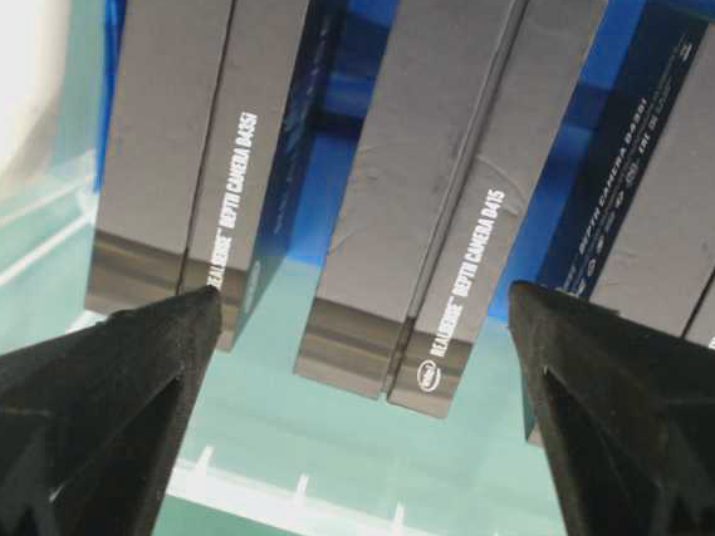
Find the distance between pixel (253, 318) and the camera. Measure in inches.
12.9
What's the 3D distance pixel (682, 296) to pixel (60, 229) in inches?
9.2
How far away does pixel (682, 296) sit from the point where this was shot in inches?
9.6
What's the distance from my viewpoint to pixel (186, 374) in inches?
5.4
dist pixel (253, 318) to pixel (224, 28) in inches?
5.0
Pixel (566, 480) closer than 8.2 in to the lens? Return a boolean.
true
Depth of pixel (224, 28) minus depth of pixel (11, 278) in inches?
-2.4
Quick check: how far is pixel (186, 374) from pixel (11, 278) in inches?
7.6
